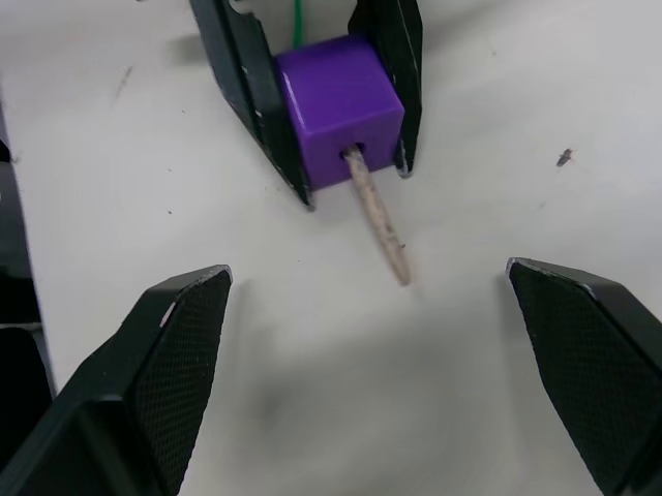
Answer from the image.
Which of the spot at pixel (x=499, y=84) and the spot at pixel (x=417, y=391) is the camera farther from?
the spot at pixel (x=499, y=84)
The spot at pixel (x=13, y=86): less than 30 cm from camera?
yes
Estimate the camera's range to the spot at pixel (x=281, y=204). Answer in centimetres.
12.7 cm
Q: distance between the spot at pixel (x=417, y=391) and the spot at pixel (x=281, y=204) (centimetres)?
6.7 cm
